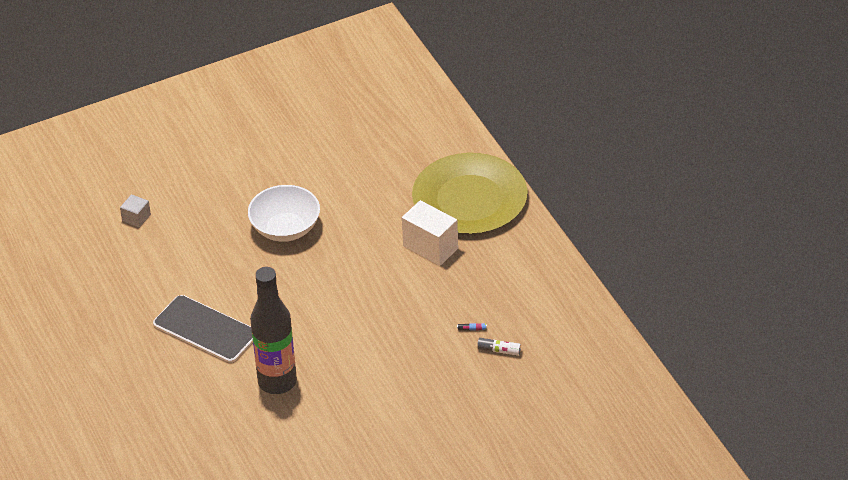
- Find which of point (419, 196) and point (510, 141) lies farther from the camera.
- point (510, 141)
- Is it more than 2 m from the camera to the cube seen at (135, 211)?
- yep
- From the camera's point of view, is the phone seen at (205, 328) more than 2 m away?
- yep
- How much distance separates the camera from the plate seen at (472, 190)?
- approximately 4.3 m
